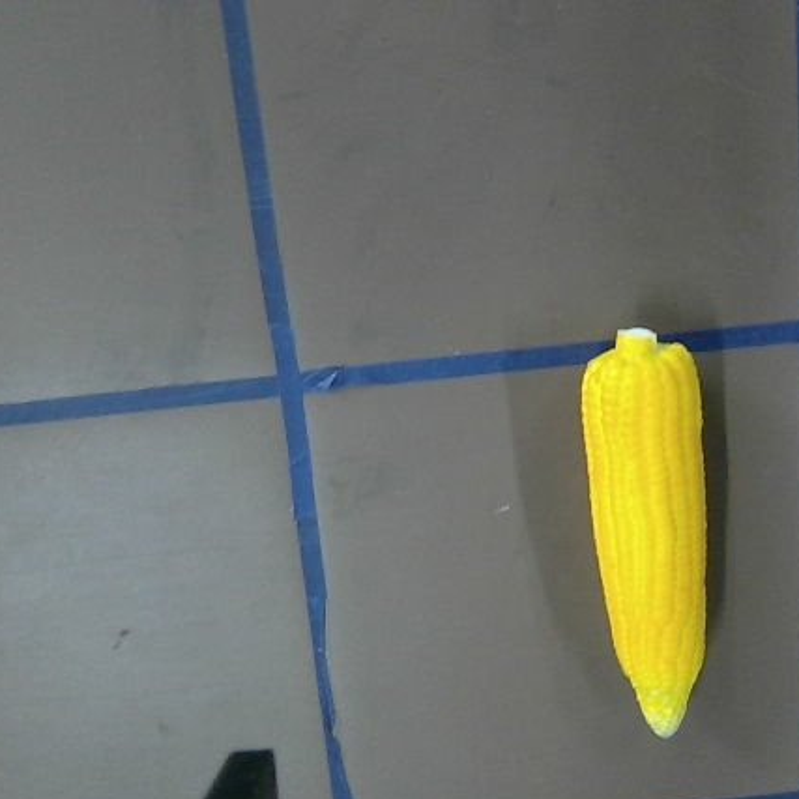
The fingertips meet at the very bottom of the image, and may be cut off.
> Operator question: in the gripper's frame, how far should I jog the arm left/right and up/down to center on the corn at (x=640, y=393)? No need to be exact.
Move the gripper 5 centimeters right and 6 centimeters up.
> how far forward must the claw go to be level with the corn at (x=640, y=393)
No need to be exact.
About 20 centimeters.
